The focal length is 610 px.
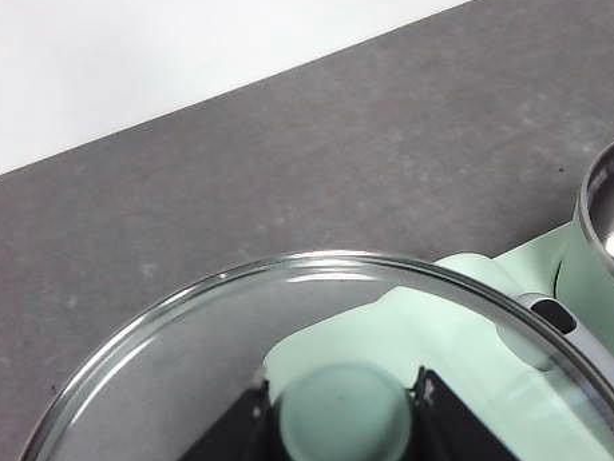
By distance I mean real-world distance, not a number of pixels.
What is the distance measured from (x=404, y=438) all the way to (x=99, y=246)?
1.588 feet

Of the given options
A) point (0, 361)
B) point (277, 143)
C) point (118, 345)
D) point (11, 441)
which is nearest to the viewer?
point (118, 345)

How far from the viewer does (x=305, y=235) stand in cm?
52.6

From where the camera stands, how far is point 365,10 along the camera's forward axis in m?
0.682

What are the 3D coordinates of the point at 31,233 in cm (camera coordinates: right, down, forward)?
(-24.8, 0.3, 56.9)

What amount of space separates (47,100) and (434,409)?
57.5 centimetres

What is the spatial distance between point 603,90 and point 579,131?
71 mm

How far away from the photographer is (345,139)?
60.4 centimetres

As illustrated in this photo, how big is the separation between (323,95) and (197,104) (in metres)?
0.136

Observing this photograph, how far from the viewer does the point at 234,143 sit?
0.619m

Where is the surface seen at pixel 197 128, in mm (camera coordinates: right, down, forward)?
(-113, -105, 643)

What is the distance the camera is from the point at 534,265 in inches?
15.93

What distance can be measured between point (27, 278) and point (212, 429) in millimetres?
489

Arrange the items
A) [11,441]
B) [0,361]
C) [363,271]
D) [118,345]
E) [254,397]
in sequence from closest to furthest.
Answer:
1. [254,397]
2. [118,345]
3. [363,271]
4. [11,441]
5. [0,361]

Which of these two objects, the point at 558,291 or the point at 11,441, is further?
the point at 11,441

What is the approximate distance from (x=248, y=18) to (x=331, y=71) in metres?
0.111

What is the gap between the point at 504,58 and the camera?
0.660m

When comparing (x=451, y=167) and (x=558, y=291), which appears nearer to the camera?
(x=558, y=291)

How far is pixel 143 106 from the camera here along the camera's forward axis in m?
0.638

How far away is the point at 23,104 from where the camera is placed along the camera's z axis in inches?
22.86

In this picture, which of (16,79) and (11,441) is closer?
(11,441)

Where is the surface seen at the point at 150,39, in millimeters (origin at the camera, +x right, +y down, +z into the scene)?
(-147, -180, 592)

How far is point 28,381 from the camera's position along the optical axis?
1.522 ft
